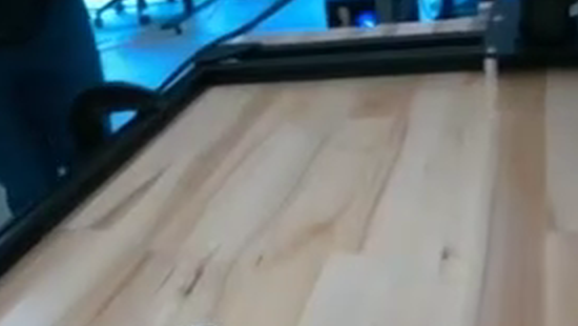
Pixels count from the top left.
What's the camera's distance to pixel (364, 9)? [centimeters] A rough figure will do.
Roughly 249 centimeters from the viewpoint.
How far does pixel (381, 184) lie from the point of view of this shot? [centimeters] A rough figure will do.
I'd estimate 50 centimeters.
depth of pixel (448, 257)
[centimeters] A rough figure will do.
About 40 centimeters.
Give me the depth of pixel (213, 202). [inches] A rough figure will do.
Around 20 inches.
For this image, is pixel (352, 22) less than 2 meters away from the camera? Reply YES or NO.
NO
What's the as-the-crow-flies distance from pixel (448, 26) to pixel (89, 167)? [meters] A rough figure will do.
0.44 meters or so.
